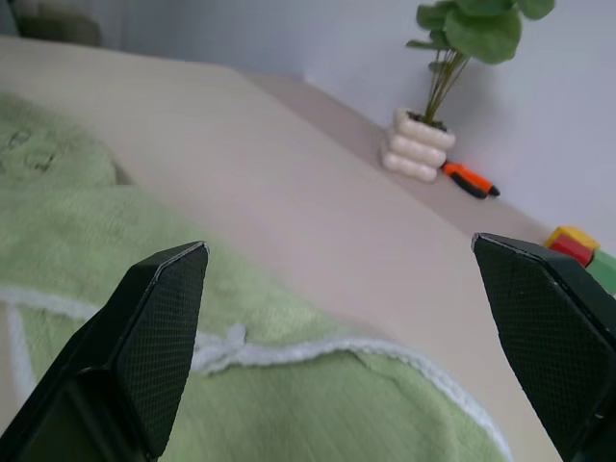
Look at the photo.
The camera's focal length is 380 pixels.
The camera depth at pixel [453, 142] is 58.1 cm.
Looking at pixel [466, 53] and pixel [26, 239], the camera sits closer to pixel [26, 239].
Between the towel @ [226, 289] and pixel [26, 239], the distance is 13.3 cm.
From the lens, the towel @ [226, 289] is about 26.0 cm away.
Judging by eye, pixel [341, 389] is 22.2 cm from the camera.
The range from the camera to pixel [293, 279] is 29.5 cm.
The depth of pixel [209, 360] is 20.9 cm.
